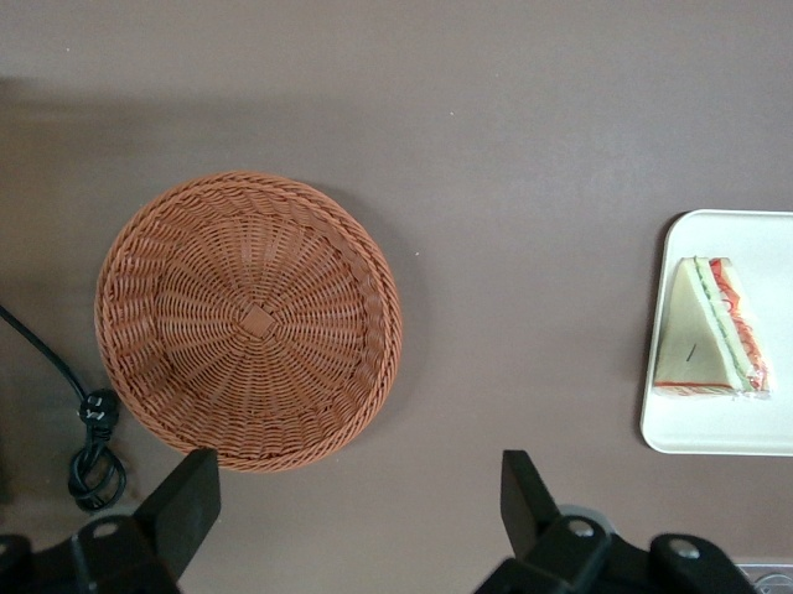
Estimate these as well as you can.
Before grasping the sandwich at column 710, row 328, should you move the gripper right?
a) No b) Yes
b
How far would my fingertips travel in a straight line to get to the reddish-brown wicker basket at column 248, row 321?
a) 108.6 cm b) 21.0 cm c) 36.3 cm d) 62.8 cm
c
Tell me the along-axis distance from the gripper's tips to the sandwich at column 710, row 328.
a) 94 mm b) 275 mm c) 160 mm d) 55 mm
b
